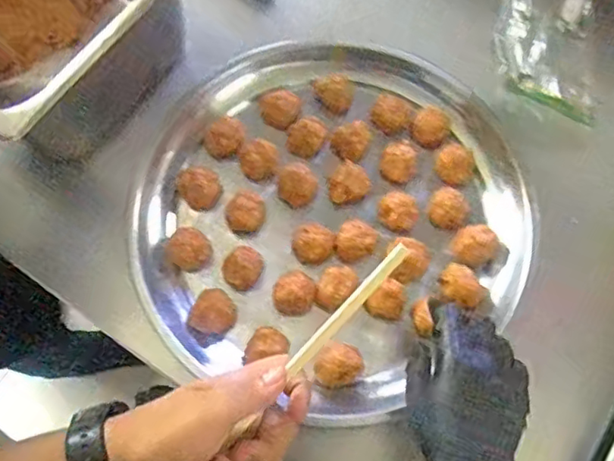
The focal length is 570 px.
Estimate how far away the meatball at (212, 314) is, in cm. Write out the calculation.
Edge pixels: (188, 316), (237, 316)
True size ≈ 4.7 cm
Size in pixels = 237 − 188 = 49 px
Distance = focal length × true size / size in pixels = 570 × 4.7 / 49 = 54.7 cm
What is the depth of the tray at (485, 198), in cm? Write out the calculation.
Edge pixels: (128, 234), (535, 234)
True size ≈ 41.3 cm
Size in pixels = 535 − 128 = 407 px
Distance = focal length × true size / size in pixels = 570 × 41.3 / 407 = 57.8 cm
